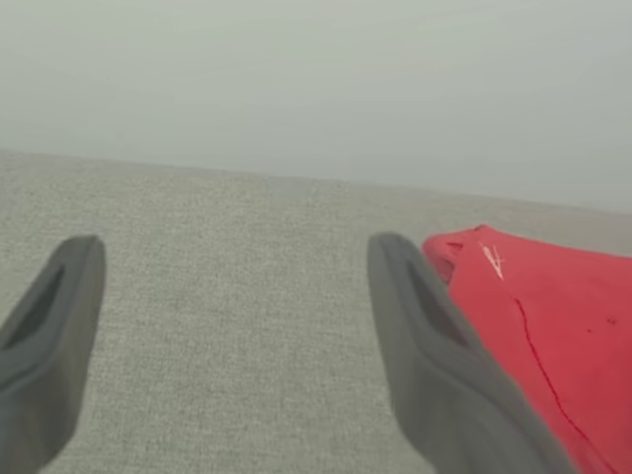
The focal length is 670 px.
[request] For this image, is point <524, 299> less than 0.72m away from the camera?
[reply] Yes
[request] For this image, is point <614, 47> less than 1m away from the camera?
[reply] Yes
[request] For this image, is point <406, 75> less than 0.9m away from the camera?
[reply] Yes
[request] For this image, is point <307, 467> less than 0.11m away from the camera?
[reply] No
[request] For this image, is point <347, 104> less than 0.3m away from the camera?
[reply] No
